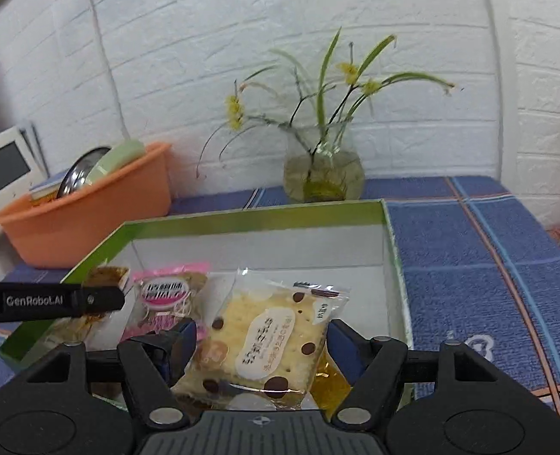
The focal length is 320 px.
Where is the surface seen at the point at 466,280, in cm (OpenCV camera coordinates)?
(16.9, 4.5, 25.2)

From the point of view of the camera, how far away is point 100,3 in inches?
16.74

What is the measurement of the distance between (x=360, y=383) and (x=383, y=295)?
7.84 inches

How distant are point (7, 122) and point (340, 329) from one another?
3.123 feet

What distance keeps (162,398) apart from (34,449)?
31mm

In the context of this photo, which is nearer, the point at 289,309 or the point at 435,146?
the point at 289,309

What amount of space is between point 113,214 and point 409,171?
443mm

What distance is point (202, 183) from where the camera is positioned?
0.58 metres

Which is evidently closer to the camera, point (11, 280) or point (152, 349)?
point (152, 349)

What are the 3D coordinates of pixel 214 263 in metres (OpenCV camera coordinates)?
(-0.067, 0.037, 0.324)

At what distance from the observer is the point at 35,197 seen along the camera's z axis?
435mm

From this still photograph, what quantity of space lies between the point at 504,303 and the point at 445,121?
0.32 metres

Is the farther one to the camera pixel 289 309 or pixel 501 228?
pixel 501 228

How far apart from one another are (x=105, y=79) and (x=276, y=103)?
349 millimetres

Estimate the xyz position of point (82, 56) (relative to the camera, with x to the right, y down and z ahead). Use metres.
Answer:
(-0.389, -0.353, 0.485)

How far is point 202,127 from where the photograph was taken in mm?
523

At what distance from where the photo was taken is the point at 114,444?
41 millimetres

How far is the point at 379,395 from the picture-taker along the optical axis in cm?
6.2

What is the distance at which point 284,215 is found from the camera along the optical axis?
289mm

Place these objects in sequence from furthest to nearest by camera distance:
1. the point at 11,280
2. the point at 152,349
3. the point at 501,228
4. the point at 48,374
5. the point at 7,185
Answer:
1. the point at 7,185
2. the point at 11,280
3. the point at 501,228
4. the point at 152,349
5. the point at 48,374

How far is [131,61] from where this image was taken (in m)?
0.48

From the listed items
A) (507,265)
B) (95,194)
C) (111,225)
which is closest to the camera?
(507,265)

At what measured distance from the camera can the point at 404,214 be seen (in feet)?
1.24
